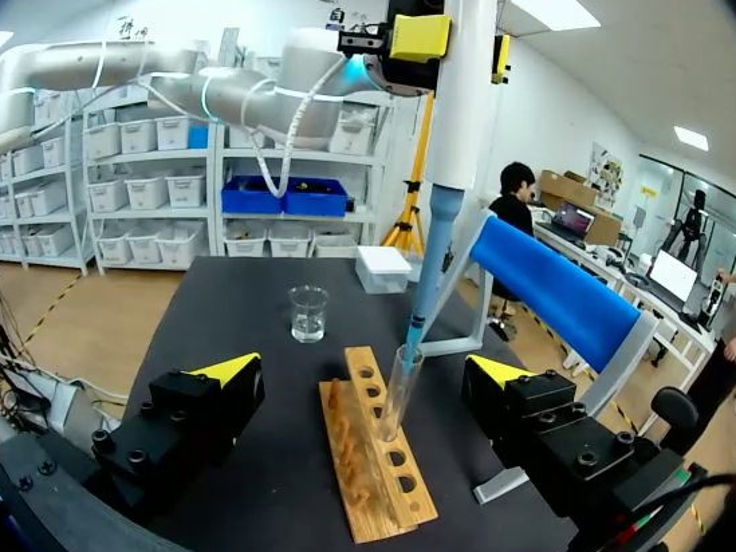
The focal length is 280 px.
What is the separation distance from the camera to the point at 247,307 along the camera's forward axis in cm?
53.9

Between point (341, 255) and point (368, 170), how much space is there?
2.598ft

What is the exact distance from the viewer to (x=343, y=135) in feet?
5.41

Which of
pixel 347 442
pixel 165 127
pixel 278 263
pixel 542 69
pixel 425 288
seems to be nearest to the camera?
pixel 425 288

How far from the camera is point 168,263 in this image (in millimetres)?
1717

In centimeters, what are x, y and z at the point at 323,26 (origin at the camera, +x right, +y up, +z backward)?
(-35.1, 198.9, -158.2)

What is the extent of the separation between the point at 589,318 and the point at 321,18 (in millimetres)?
2555

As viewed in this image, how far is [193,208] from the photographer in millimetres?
1655

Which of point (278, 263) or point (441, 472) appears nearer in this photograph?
point (441, 472)

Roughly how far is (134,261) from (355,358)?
2210mm

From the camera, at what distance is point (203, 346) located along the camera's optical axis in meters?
0.42

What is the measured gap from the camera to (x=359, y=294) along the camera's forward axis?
65.0 centimetres

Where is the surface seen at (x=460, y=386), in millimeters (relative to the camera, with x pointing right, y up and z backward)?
(153, -186, -429)

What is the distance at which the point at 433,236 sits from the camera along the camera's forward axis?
0.14 m

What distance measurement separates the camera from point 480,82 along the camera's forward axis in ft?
0.30

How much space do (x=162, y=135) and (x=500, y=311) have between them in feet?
9.25

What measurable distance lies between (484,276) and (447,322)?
185 millimetres

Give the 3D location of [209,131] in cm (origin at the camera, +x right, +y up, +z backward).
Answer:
(-100.6, 90.0, -141.9)

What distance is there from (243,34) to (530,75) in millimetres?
2875

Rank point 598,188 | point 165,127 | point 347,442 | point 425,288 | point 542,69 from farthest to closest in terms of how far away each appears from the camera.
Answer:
point 598,188 > point 542,69 > point 165,127 > point 347,442 > point 425,288

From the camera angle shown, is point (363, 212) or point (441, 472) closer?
point (441, 472)

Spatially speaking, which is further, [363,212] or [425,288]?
[363,212]

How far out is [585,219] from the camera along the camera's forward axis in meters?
1.60
